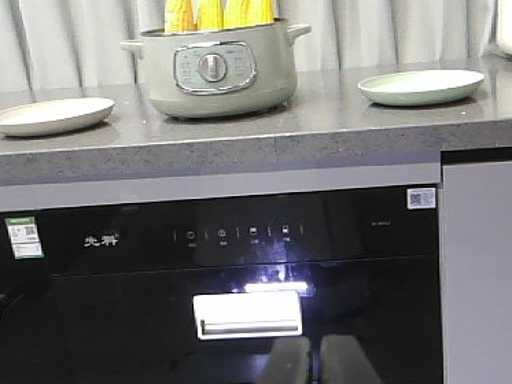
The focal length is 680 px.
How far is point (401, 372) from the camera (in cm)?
107.3
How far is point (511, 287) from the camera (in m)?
1.004
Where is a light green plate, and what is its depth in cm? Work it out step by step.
Position in the image: (379, 93)
Edge pixels: (358, 87), (476, 87)
Size in the image = 476 - 358 = 118 px
Real size ≈ 19.5 cm
Distance from the camera = focal length × real size / size in the image = 680 × 19.5 / 118 = 112.4 cm
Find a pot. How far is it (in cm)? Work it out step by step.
Position in the image: (229, 70)
Edge pixels: (215, 30), (222, 116)
Size in the image = √((222 - 215)² + (116 - 30)²) = 86 px
Real size ≈ 12.6 cm
Distance from the camera = focal length × real size / size in the image = 680 × 12.6 / 86 = 99.6 cm
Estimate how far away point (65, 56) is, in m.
1.568
